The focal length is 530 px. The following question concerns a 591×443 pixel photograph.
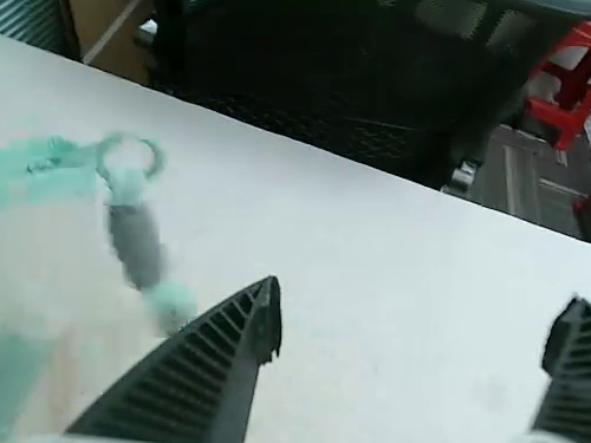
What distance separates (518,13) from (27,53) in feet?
1.546

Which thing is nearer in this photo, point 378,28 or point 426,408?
point 426,408

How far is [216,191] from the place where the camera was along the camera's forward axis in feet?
1.520

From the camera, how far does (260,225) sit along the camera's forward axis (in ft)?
1.488

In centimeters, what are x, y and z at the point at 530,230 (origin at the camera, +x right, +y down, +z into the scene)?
(24.0, 1.0, 53.5)

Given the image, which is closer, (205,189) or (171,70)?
(205,189)

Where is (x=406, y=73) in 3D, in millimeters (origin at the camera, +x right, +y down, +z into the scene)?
(128, -171, 608)

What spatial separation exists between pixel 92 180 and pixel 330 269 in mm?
208

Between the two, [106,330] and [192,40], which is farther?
[192,40]

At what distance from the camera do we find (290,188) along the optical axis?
0.486 meters

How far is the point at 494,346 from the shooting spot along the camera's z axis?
0.447 meters

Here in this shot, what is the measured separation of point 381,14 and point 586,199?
5.169 feet

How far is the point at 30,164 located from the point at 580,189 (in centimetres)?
187.5

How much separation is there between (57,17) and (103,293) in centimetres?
95.3

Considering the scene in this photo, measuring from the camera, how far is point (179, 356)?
4.00 inches

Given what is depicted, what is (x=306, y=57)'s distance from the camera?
618 millimetres

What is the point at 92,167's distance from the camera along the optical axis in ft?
1.478

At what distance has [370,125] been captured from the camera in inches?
26.96

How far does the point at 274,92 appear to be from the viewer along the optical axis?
0.669 m

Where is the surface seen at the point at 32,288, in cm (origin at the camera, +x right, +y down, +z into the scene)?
(-17.9, 4.6, 37.7)

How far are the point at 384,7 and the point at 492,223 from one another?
247 mm
